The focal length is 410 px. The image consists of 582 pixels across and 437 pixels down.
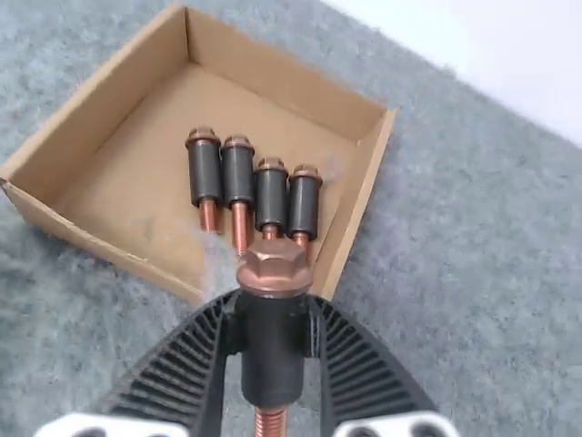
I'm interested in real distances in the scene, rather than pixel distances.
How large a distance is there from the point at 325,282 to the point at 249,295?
92 mm

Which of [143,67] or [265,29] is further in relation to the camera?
[265,29]

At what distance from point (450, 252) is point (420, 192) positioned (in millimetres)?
47

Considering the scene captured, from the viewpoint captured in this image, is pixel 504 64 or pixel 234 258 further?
pixel 504 64

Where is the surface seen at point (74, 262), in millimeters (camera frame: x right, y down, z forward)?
(-113, 22, 205)

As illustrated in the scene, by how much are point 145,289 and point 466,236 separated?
0.683 feet

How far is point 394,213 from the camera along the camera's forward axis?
27.6 cm

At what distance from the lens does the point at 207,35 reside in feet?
0.88

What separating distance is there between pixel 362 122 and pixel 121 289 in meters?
0.18

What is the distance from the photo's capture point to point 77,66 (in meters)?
0.26

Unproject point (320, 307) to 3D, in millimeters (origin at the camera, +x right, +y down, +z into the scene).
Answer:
(6, 25, 116)

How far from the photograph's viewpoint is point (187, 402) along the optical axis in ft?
0.27

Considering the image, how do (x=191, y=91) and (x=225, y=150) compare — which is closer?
(x=225, y=150)

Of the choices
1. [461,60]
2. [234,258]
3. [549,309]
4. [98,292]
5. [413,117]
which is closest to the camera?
[98,292]

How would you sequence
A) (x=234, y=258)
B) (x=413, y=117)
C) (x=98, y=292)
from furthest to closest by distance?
(x=413, y=117)
(x=234, y=258)
(x=98, y=292)

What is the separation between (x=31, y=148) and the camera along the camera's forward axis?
7.20 inches

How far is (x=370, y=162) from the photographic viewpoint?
238mm

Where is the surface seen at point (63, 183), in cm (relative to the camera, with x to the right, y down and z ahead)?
(-12.3, -1.8, 21.3)

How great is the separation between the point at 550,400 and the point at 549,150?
20.5 cm

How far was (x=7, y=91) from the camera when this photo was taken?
24.2 centimetres

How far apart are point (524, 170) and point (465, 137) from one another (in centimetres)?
5.4

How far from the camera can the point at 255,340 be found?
4.36 inches

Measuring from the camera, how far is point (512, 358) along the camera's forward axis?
249 mm
